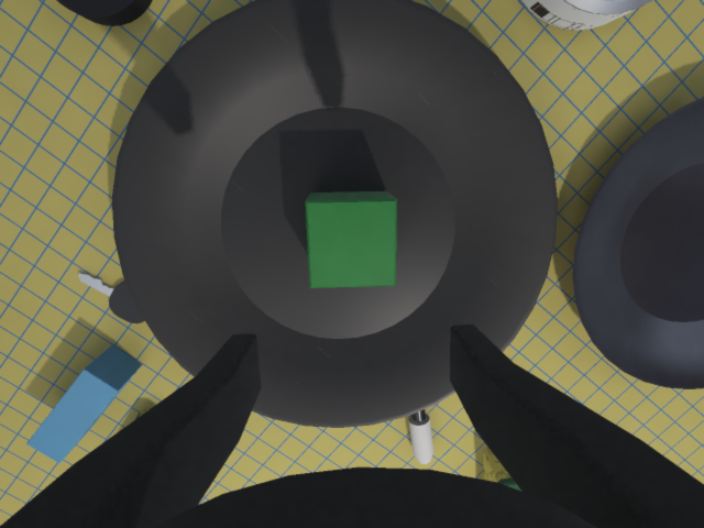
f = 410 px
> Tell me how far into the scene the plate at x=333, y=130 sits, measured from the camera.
It's roughly 23.1 cm from the lens.
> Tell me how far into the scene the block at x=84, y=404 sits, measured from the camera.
It's roughly 24.1 cm from the lens.
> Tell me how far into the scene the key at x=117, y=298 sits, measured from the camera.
It's roughly 25.4 cm from the lens.
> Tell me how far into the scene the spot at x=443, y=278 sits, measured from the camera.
It's roughly 25.6 cm from the lens.
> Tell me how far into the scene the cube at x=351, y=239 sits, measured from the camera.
It's roughly 20.2 cm from the lens.
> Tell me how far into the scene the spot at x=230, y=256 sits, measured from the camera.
It's roughly 24.8 cm from the lens.
